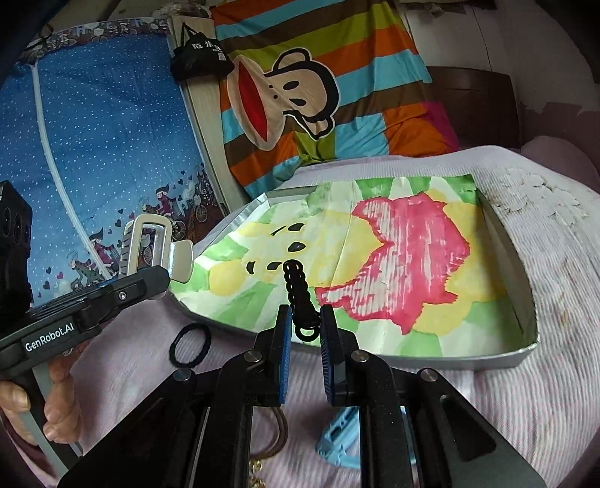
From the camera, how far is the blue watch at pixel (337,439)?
9.5 cm
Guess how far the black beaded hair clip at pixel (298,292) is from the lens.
12.8 cm
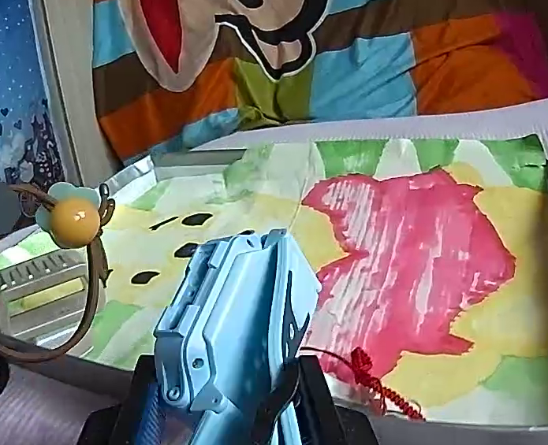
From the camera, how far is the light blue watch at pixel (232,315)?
10.9 cm
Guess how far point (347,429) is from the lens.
9.0 cm
